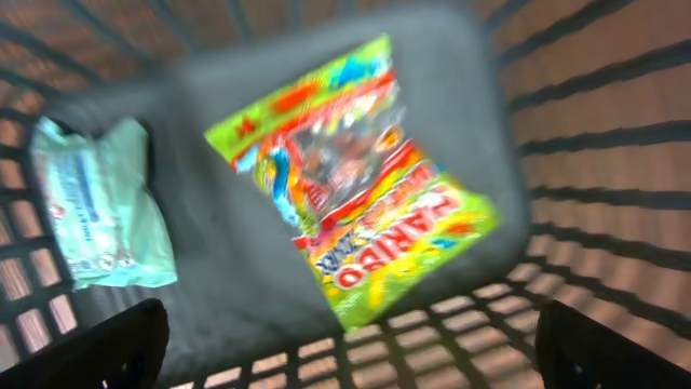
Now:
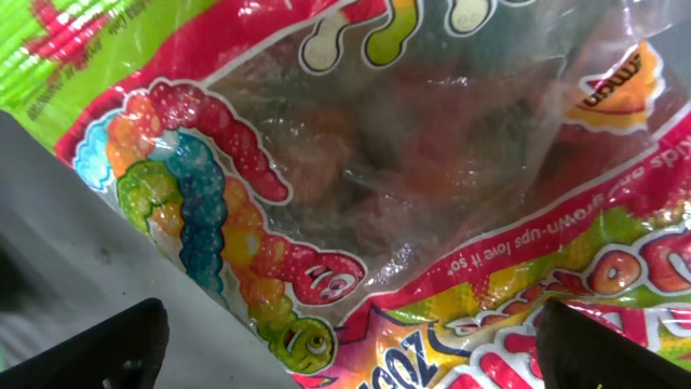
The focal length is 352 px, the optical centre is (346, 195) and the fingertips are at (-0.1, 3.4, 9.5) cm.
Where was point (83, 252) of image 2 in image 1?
[206, 219]
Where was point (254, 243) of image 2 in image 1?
[296, 180]
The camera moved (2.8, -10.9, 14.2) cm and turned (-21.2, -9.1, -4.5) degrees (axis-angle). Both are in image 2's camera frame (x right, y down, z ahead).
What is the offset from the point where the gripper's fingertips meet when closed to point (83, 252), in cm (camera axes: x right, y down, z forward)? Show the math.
In image 1: (206, 219)
Lens distortion: small
Without the rotation = (206, 219) rotated by (21.2, 9.1, 4.5) degrees = (266, 78)
Shift in x = 266 − 83 = 183 px
Pixels from centre = 266 − 346 = -80 px
Depth = (focal length × move right − pixels from centre × move ahead) / shift = (352 × 2.8 − (-80) × 14.2) / 183 = (985.6 − (-1136)) / 183 = 2121.6 / 183 = 11.6 cm
Right of the camera = (x − centre x) × depth / focal length = (83 − 346) × 11.6 / 352 = -8.7 cm
Down from the camera = (y − centre y) × depth / focal length = (252 − 195) × 11.6 / 352 = 1.9 cm
Offset = (right, down, depth) − fingertips = (-8.7, 1.9, 11.6) − (-0.1, 3.4, 9.5) = (-8.6, -1.5, 2.1) cm
Would the fingertips close on that exact spot? no
